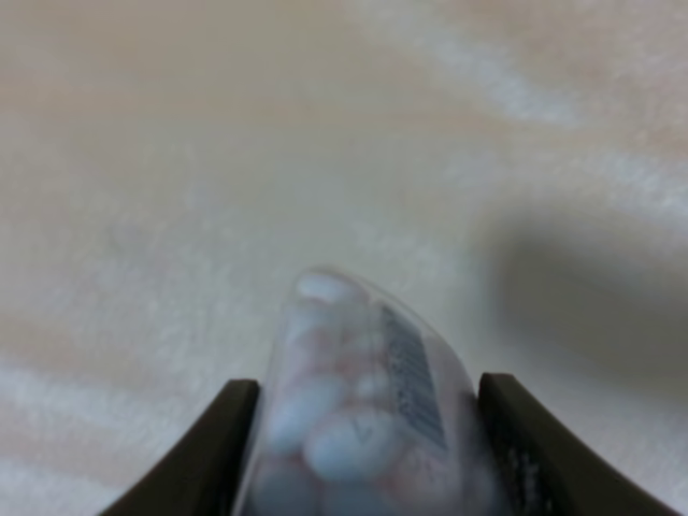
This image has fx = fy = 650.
pixel (601, 497)/pixel (23, 353) farther from lens:
Pixel (23, 353).
pixel (622, 199) camera distance:
0.196m.
pixel (110, 320) z-depth:
0.218m.
distance camera to pixel (428, 253):
0.204m.
pixel (649, 404) z distance from camera:
0.222m.
